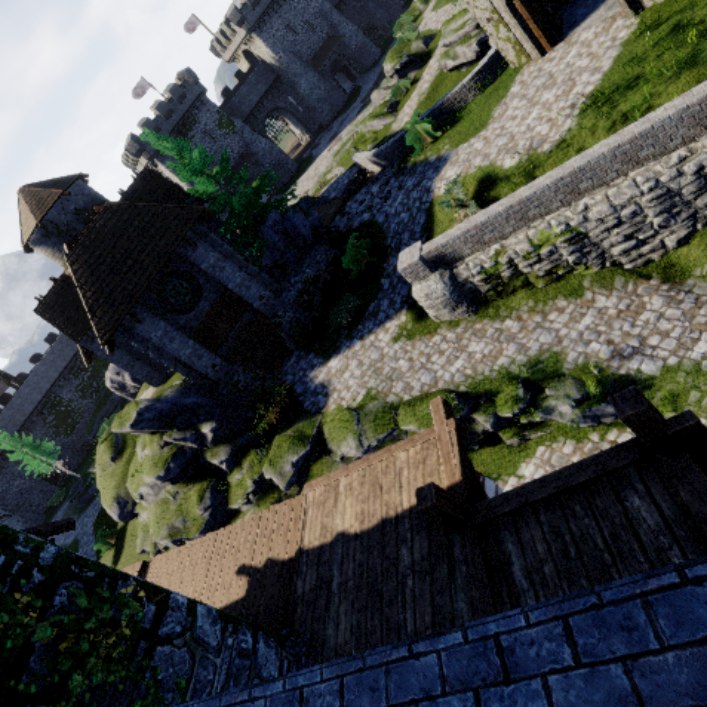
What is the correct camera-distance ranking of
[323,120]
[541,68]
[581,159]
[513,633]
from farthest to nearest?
[323,120] > [541,68] > [581,159] > [513,633]

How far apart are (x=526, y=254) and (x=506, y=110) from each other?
6447mm

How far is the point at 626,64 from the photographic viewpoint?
1397 centimetres

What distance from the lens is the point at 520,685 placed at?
8.28 feet

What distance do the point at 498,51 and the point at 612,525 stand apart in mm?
20327

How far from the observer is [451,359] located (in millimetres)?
16854

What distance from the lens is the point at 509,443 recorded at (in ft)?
50.0

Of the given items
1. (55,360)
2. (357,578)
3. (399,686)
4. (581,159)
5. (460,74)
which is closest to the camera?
(399,686)

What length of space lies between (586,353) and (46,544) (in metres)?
13.7

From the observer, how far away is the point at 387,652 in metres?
3.09

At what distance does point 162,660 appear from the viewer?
23.3 ft

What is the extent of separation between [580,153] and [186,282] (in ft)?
51.3

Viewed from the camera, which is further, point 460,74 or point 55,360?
point 55,360

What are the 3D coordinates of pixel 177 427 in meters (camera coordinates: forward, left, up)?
(20.81, 7.92, -3.23)

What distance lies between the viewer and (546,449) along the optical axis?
14473 mm

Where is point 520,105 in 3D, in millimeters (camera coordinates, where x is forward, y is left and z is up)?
(17018, -5965, 8978)

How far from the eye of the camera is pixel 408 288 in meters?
19.0

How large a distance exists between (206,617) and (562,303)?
1327cm

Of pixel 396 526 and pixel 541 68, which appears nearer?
pixel 396 526

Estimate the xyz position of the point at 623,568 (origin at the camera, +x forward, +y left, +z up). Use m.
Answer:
(6.26, -3.15, -2.50)

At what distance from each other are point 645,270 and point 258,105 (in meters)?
56.4

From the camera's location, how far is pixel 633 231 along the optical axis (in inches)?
551

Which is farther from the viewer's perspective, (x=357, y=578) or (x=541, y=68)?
(x=541, y=68)
